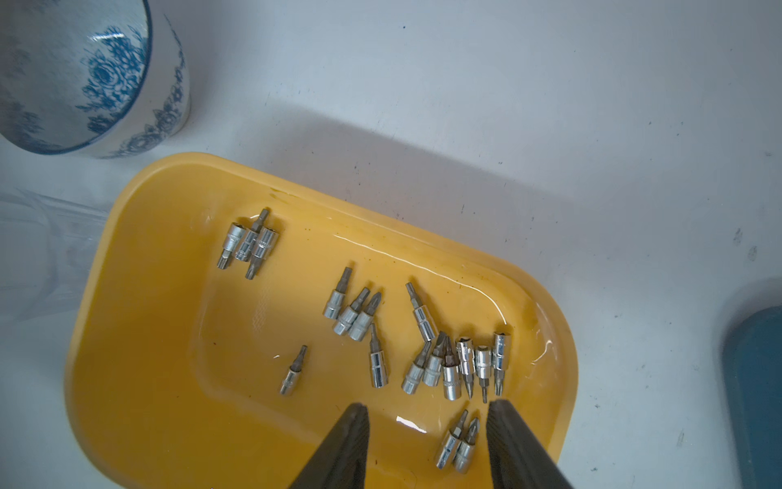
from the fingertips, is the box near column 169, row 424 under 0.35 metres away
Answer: yes
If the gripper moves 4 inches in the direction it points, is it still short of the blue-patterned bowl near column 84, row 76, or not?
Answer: yes
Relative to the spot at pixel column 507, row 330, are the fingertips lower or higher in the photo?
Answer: In the photo, the fingertips appear lower than the spot at pixel column 507, row 330.
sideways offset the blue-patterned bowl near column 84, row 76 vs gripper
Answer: My estimate is 23.2 centimetres left.
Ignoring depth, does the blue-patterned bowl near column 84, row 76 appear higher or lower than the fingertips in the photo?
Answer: The blue-patterned bowl near column 84, row 76 is higher in the photo.
